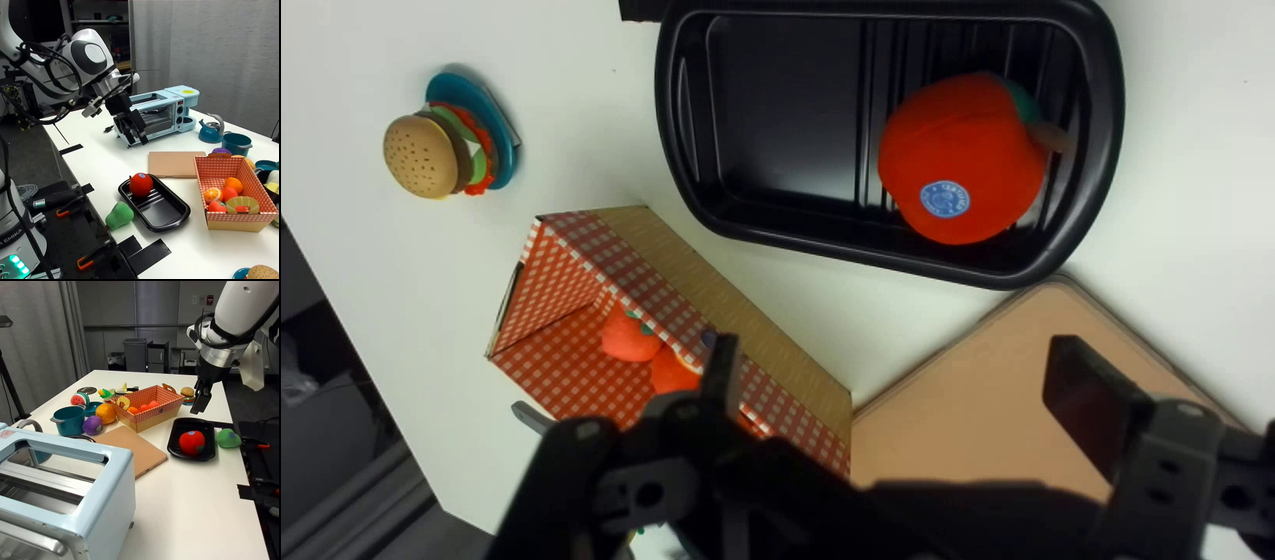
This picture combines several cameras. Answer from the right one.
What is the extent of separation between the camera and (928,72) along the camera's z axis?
12.08 inches

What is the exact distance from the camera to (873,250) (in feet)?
1.130

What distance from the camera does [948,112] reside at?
244 mm

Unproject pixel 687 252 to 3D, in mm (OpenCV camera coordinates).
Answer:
(-72, -23, 439)

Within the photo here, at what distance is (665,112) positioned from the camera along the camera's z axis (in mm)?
360

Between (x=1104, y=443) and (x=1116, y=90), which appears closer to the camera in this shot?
(x=1104, y=443)

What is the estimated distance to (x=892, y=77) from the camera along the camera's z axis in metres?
0.316

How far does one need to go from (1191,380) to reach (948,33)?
0.234 m

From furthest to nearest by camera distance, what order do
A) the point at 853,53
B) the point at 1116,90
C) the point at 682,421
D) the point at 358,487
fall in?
the point at 358,487 → the point at 853,53 → the point at 1116,90 → the point at 682,421

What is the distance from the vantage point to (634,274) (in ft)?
1.234

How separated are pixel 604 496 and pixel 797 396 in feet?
0.997

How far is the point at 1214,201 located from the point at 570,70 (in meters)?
0.407

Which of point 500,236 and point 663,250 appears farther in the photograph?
point 500,236

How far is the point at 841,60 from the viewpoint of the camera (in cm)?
32.3

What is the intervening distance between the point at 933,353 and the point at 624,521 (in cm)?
31.2

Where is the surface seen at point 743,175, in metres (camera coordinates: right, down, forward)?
(-0.026, -0.073, 0.393)

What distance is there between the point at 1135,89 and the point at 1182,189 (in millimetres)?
55

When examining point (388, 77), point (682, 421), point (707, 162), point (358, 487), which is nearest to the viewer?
point (682, 421)

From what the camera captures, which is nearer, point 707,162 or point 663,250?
point 707,162

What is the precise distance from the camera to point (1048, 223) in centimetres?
29.3

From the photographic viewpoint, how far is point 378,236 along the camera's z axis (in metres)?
0.664

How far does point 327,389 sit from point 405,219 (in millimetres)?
2872

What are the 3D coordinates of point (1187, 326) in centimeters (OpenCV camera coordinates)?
(22.0, 2.4, 30.9)
